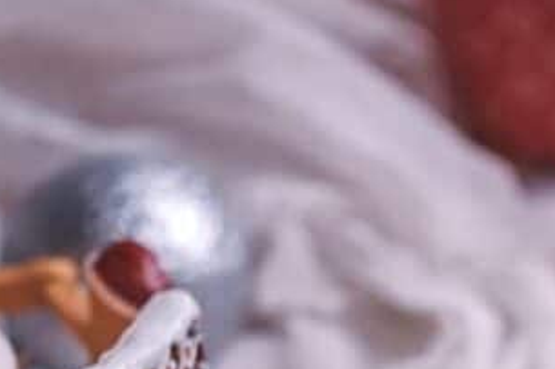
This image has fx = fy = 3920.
What depth would a depth sensor at the camera report for the silver ornament ball, in centimetres? -> About 80.6 centimetres from the camera.
I want to know how far point column 432, row 320 is from the camera. Give it in centimetres. -> Close to 84.8 centimetres.
Tell me the distance between the camera and point column 33, row 99. Give it in centimetres. -> It's 89.8 centimetres away.
Let me know the depth of point column 504, row 260. Give it in centimetres. -> Approximately 86.0 centimetres.
Under 100 centimetres from the camera, point column 432, row 286? -> yes
Find the real distance, not the image one, between the silver ornament ball @ column 146, row 219 and point column 432, row 286. Give it in centimetres. -> Looks like 7.6 centimetres.
